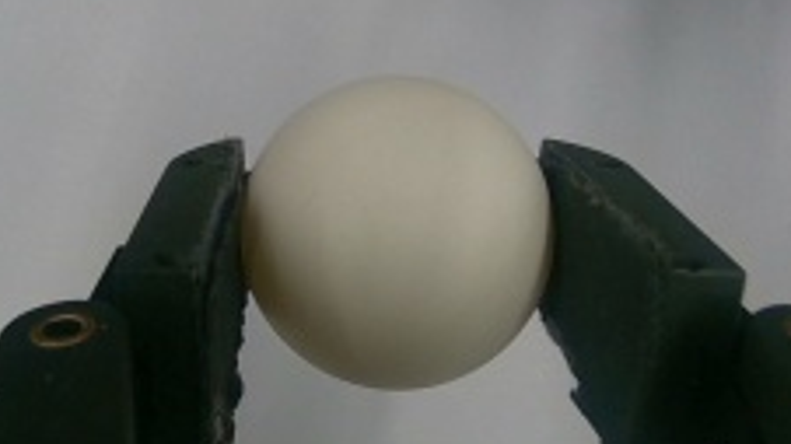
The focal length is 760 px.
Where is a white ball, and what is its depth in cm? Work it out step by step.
Location: (393, 211)
Edge pixels: (246, 232), (551, 232)
Size in pixels = 551 - 246 = 305 px
True size ~ 3.4 cm
Depth = focal length * true size / size in pixels = 760 * 3.4 / 305 = 8.5 cm
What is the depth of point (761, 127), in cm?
24.9
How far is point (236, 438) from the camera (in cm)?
24.0
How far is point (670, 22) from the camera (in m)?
0.270
